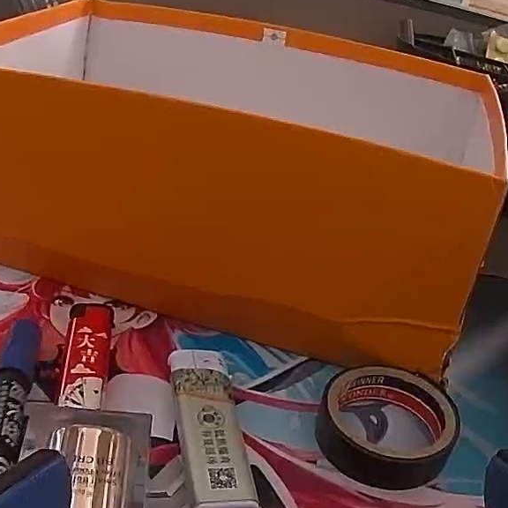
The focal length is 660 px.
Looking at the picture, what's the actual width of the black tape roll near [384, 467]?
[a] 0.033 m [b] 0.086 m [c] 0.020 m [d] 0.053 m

[d] 0.053 m

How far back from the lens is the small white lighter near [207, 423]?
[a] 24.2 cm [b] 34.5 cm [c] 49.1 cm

[a] 24.2 cm

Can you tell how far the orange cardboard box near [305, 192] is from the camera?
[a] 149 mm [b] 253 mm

[b] 253 mm

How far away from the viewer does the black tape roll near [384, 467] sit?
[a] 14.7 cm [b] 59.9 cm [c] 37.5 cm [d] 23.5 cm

[d] 23.5 cm

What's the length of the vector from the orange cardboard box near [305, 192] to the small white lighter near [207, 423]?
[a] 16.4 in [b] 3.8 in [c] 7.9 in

[b] 3.8 in

